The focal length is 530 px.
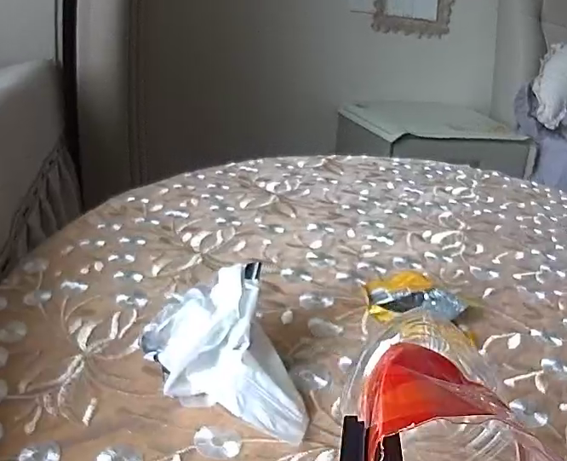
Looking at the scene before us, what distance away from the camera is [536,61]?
1452 millimetres

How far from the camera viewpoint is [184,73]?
4.624 feet

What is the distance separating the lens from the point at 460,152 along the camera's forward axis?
4.355 feet

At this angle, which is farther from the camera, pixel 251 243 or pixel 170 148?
pixel 170 148

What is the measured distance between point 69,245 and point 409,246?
313mm

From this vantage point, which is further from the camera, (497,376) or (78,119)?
(78,119)

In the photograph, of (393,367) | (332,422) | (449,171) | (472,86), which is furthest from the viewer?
(472,86)

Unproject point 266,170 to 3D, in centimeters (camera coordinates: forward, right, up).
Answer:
(64.3, -2.1, 7.3)

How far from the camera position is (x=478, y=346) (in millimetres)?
333

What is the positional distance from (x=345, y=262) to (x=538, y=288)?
16.9cm

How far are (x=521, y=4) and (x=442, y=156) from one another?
63.7 centimetres

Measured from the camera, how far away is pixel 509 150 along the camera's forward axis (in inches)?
53.87

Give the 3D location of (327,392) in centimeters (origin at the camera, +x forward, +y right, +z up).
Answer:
(29.4, 2.5, -9.4)

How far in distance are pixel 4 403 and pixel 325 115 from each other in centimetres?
141.6

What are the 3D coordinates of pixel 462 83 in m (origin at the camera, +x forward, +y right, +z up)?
(1.628, 0.575, 0.502)

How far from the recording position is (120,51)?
0.880 m

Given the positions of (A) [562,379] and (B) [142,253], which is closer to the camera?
(A) [562,379]

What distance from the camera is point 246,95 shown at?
1489 mm

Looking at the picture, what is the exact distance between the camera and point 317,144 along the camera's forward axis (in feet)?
5.287

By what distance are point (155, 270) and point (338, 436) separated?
22.0 centimetres

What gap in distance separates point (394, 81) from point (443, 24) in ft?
0.828

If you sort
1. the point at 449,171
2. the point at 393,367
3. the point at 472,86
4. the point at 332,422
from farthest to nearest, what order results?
the point at 472,86 → the point at 449,171 → the point at 332,422 → the point at 393,367

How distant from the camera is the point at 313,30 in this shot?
146.0cm
